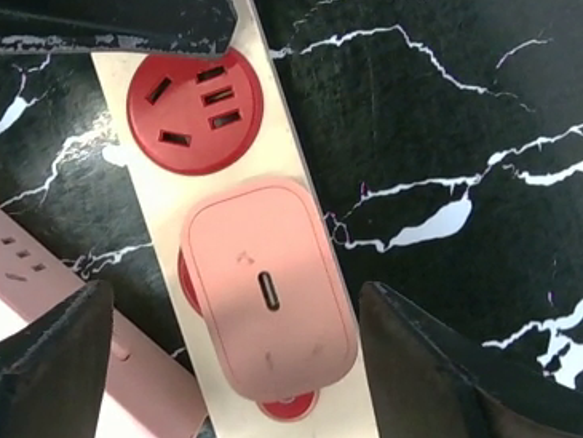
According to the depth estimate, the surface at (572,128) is 19.0 cm from the camera.
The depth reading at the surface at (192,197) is 16.7 cm.
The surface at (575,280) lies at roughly 19.3 cm from the camera.
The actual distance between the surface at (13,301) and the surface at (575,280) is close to 16.1 cm.
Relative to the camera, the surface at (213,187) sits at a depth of 16.6 cm.
